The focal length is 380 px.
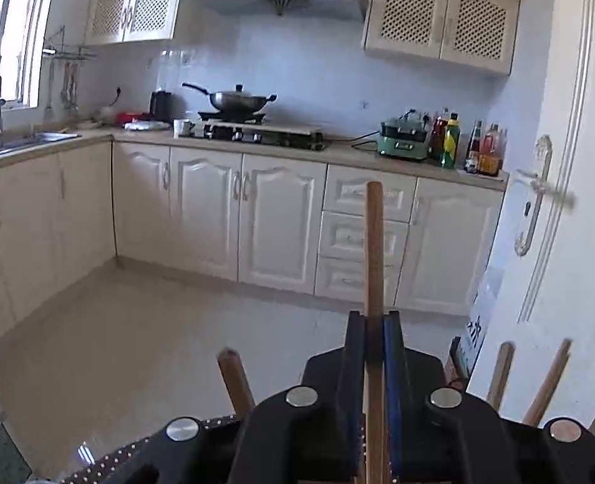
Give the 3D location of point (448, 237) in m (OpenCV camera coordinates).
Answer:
(0.682, -0.017, 1.654)

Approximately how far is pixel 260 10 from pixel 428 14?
0.914m

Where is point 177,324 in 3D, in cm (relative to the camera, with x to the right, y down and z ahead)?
(-56.2, 37.2, 169.2)

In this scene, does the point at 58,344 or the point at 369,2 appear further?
the point at 369,2

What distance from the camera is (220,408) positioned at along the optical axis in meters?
1.261

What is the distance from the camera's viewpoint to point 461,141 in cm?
173.8

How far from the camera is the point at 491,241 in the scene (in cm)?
160.6

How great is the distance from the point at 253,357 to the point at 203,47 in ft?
5.856

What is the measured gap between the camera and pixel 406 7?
158.3 centimetres

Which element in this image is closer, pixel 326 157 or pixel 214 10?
pixel 326 157

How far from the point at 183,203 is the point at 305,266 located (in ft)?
2.256

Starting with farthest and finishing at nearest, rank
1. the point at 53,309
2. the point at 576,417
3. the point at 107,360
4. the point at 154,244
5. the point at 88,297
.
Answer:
the point at 154,244
the point at 88,297
the point at 53,309
the point at 107,360
the point at 576,417

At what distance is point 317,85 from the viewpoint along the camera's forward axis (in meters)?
2.048

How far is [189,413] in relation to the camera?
121.6cm

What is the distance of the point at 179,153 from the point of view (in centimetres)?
181.0

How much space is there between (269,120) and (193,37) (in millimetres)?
760

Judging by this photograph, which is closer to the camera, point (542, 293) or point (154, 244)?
point (542, 293)

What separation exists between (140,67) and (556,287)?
8.462ft

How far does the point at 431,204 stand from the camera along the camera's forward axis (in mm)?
1625

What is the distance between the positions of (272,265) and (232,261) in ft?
0.697

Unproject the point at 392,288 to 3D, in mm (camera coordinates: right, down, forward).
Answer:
(453, 225, 1808)

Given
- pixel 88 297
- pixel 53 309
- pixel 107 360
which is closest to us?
pixel 107 360

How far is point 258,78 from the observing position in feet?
6.886
